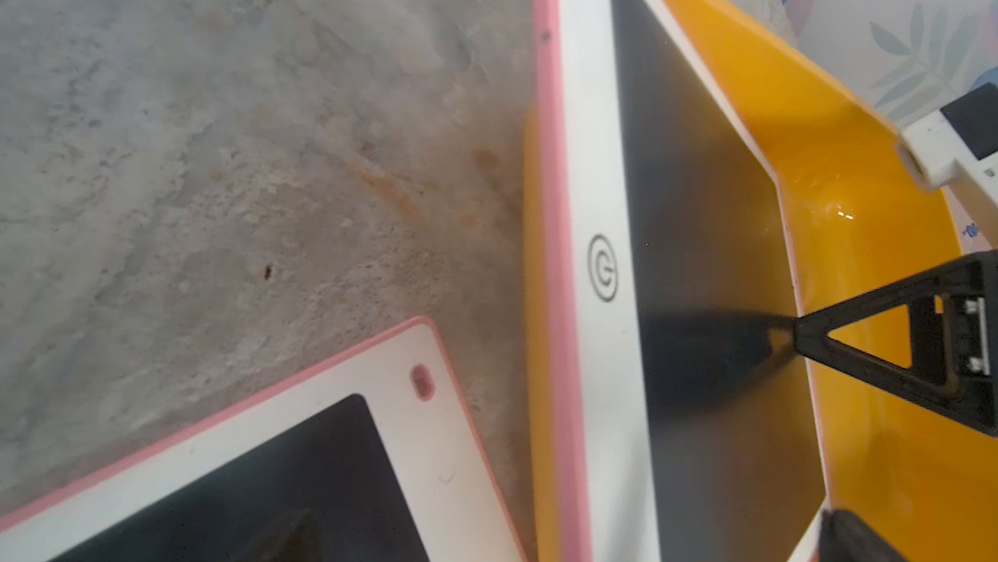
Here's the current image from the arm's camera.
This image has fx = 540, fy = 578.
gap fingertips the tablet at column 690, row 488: 3.7 cm.
